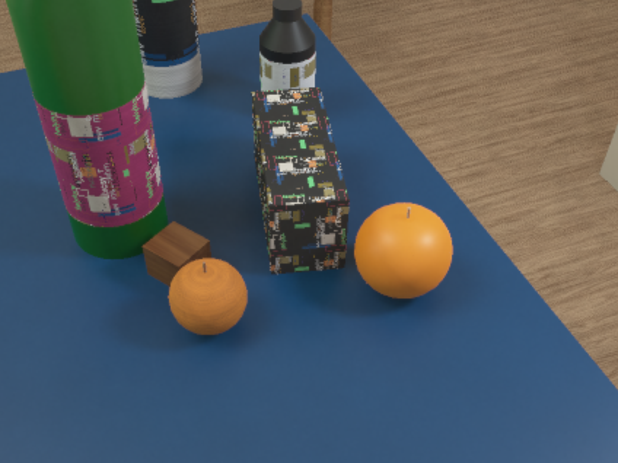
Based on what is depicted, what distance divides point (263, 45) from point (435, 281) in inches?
12.62

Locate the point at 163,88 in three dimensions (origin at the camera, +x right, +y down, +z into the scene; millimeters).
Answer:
(-163, -160, 867)

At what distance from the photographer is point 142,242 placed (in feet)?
2.254

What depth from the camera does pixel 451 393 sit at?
0.589 metres

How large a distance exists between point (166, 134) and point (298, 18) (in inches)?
7.26

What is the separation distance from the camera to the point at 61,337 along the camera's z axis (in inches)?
24.54

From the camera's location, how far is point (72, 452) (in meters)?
0.546

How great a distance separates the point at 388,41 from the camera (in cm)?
244.2

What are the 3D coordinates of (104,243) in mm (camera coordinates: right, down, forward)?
(-182, 11, 676)

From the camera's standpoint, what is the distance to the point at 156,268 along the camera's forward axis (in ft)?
2.168

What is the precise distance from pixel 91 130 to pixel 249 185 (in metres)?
0.208

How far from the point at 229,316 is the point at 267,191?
11.0 cm

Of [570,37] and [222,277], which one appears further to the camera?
[570,37]

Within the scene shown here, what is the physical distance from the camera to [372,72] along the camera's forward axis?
2.314 meters

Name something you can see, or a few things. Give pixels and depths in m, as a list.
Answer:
- block (174, 251): 0.649 m
- bottle (85, 72): 0.560 m
- box (299, 181): 0.644 m

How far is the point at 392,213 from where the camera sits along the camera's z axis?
629 millimetres

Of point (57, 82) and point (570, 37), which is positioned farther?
point (570, 37)
